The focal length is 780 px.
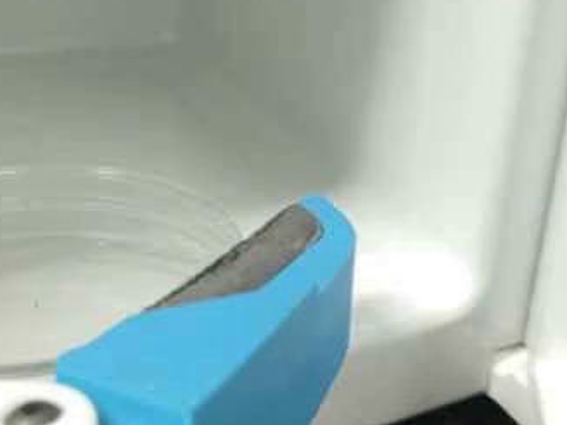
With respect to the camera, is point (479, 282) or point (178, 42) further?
point (178, 42)

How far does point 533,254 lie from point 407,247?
1.39 inches

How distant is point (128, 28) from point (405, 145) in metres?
0.215

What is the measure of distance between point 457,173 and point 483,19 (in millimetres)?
40

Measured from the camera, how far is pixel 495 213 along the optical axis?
0.190m

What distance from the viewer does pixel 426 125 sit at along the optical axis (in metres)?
0.210

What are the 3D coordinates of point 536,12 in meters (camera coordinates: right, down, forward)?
(0.055, -0.043, 0.167)

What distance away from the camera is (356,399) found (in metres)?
0.202

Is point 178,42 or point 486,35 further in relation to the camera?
point 178,42

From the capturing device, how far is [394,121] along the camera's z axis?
0.225 metres

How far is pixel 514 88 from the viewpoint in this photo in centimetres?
17.6

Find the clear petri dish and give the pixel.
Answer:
(35, 291)

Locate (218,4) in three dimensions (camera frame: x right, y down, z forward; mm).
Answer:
(-30, -97, 356)

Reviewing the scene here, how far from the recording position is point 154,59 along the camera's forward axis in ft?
1.256

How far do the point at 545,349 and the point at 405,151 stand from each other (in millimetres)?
64

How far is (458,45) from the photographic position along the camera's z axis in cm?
18.9

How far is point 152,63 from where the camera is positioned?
379mm
